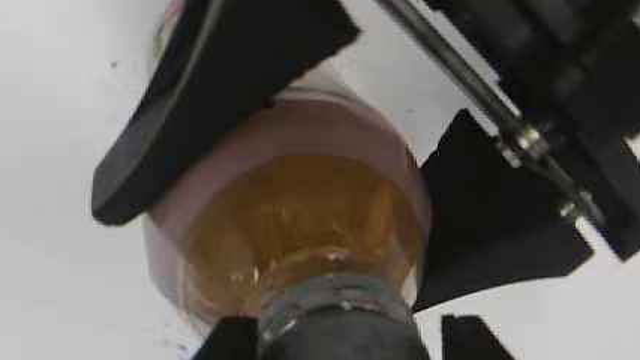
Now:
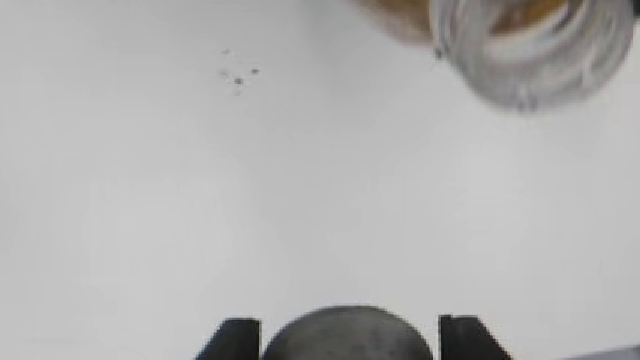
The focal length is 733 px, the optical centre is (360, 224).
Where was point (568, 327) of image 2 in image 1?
out of view
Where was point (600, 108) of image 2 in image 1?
hidden
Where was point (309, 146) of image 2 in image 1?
out of view
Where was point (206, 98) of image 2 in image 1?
out of view
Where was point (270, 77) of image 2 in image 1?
hidden
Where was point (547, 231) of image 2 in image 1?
out of view
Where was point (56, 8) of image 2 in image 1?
out of view
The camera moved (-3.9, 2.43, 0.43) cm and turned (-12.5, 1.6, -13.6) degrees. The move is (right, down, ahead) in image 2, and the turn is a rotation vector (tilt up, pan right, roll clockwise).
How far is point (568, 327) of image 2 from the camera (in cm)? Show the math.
In image 1: out of view, so can't triangulate
Depth by eye ≈ 51.0 cm
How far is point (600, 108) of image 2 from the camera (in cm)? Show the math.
In image 1: hidden, so can't triangulate
Depth by eye ≈ 38.9 cm
